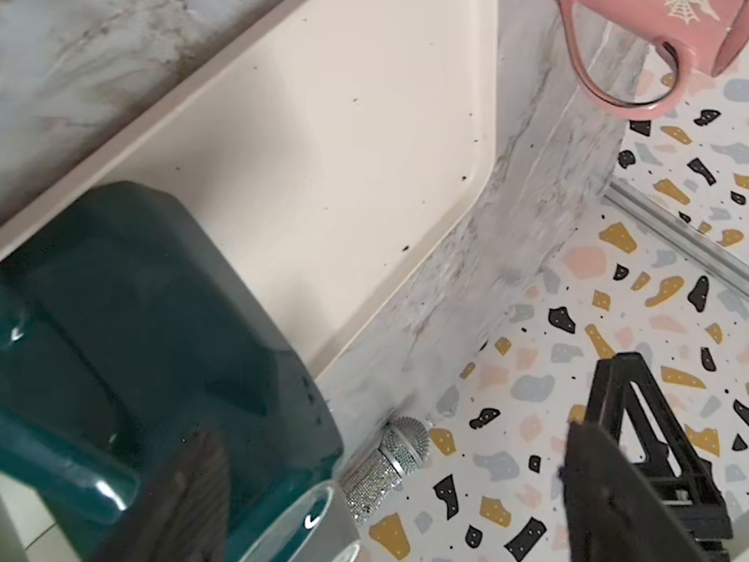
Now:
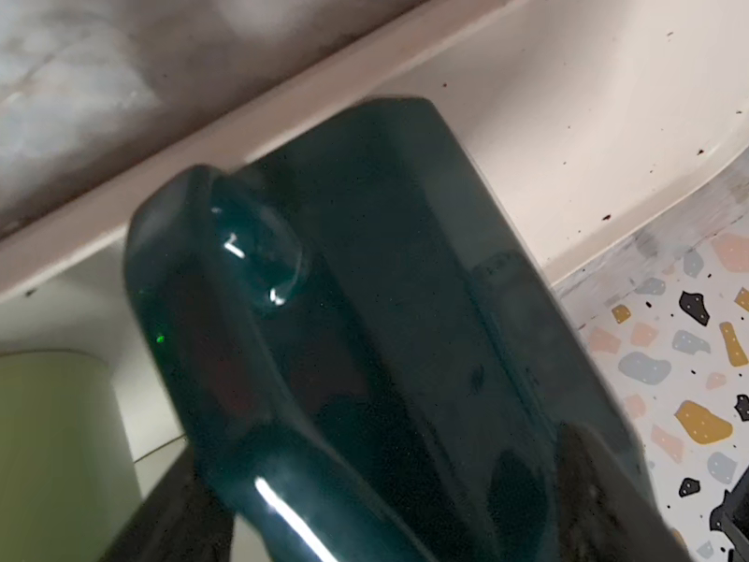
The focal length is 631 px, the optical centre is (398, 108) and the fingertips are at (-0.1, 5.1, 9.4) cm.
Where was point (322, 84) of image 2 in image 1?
[65, 185]
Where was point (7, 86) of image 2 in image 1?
out of view
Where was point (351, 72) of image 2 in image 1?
[81, 174]
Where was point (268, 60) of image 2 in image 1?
[36, 175]
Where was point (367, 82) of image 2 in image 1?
[89, 179]
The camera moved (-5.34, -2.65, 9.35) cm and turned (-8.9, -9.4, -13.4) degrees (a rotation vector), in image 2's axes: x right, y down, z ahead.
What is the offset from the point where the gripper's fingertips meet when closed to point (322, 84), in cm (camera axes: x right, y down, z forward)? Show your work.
Match in image 1: (65, 185)
Lens distortion: small
With the camera's turn undone = (65, 185) rotated by (8.9, 9.4, 13.4) degrees = (190, 23)
Shift in x = 190 - 322 = -132 px
Pixels from centre = 190 - 398 = -208 px
Depth = (focal length * move right - pixels from centre * move ahead) / shift = (631 * (-5.34) - (-208) * 9.35) / (-132) = (-3369.54 - (-1944.8)) / (-132) = -1424.74 / (-132) = 10.8 cm
Right of the camera = (x - centre x) * depth / focal length = (322 - 398) * 10.8 / 631 = -1.3 cm
Down from the camera = (y - centre y) * depth / focal length = (84 - 108) * 10.8 / 631 = -0.4 cm
From the fingertips = (right, down, depth) - fingertips = (-1.3, -0.4, 10.8) - (-0.1, 5.1, 9.4) = (-1.2, -5.5, 1.4) cm
Between the fingers? no
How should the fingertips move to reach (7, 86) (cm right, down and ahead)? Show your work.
Match in image 1: out of view, so can't triangulate
Estimated depth ~ 9.4 cm
Right of the camera = (x - centre x) * depth / focal length = (7 - 398) * 9.4 / 631 = -5.8 cm
Down from the camera = (y - centre y) * depth / focal length = (86 - 108) * 9.4 / 631 = -0.3 cm
From the fingertips = (right, down, depth) - fingertips = (-5.8, -0.3, 9.4) - (-0.1, 5.1, 9.4) = (-5.7, -5.4, 0.0) cm
Between the fingers? no
